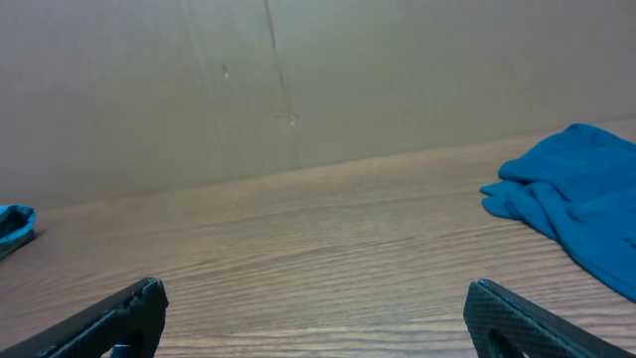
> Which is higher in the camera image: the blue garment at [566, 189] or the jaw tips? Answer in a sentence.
The blue garment at [566, 189] is higher in the camera image.
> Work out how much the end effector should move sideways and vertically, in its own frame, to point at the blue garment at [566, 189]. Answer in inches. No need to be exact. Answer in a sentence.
Aligning the claw with the blue garment at [566, 189] in the tool frame takes 12in to the right and 4in down.
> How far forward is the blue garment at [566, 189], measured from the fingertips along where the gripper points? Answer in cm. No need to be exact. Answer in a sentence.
Depth-wise, along the approach, the blue garment at [566, 189] lies in front of the fingers by 27cm.
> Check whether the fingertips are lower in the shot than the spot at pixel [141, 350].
No.
